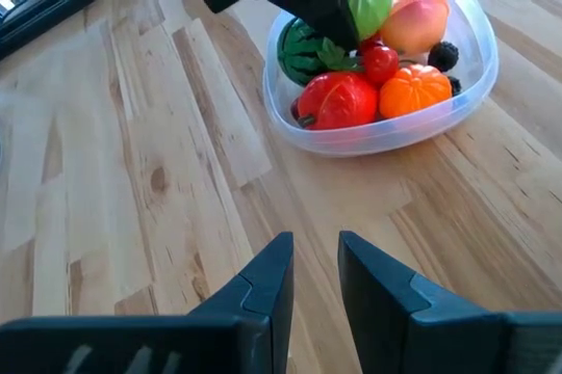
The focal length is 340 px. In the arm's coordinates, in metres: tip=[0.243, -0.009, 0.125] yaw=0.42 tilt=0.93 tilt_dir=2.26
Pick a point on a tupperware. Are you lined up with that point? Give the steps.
Tupperware: pixel (390, 134)
Where the gripper would land if lowered straight down: (373, 315)
Error right in the image ~ 0.032 m
Error up in the image ~ 0.121 m
Image right, in the arm's axes = (cos(yaw), sin(yaw)) = (cos(0.42), sin(0.42)) = (0.913, 0.408)
Image up, in the arm's axes = (-sin(yaw), cos(yaw)) = (-0.408, 0.913)
Move = error right * image right + error up * image up = 0.032 * (0.913, 0.408) + 0.121 * (-0.408, 0.913) = (-0.020, 0.124) m
New position = tip + move = (0.243, -0.009) + (-0.020, 0.124) = (0.223, 0.115) m
Distance to move = sqrt((-0.020)**2 + 0.124**2) = 0.126 m
Lined up (within 0.02 m)? 0.126 >= 0.02, so no
